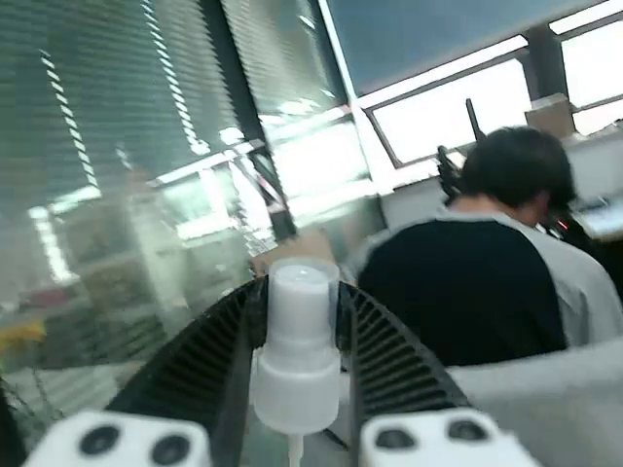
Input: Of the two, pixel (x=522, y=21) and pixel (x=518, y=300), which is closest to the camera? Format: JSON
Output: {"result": "pixel (x=518, y=300)"}
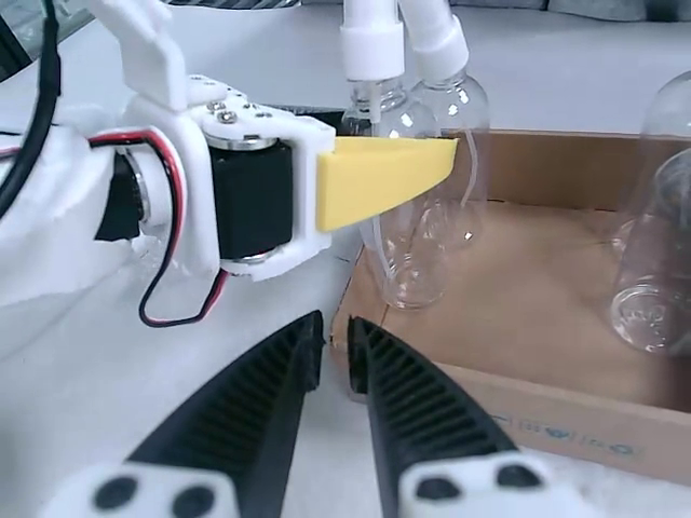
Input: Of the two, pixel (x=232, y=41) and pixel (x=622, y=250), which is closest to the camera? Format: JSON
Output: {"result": "pixel (x=622, y=250)"}
